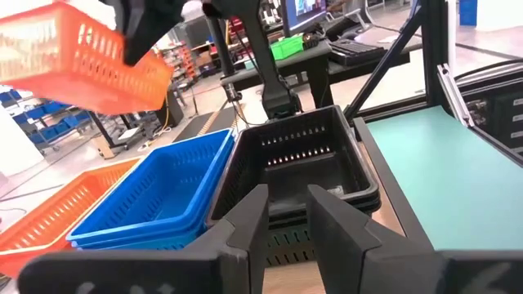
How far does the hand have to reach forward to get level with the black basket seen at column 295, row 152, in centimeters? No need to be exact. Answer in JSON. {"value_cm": 22}
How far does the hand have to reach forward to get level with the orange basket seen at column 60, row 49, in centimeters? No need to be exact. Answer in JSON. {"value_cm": 12}
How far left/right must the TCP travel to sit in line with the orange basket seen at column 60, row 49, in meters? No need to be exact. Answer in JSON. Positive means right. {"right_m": -0.17}
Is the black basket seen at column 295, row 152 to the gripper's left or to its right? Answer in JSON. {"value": "right"}
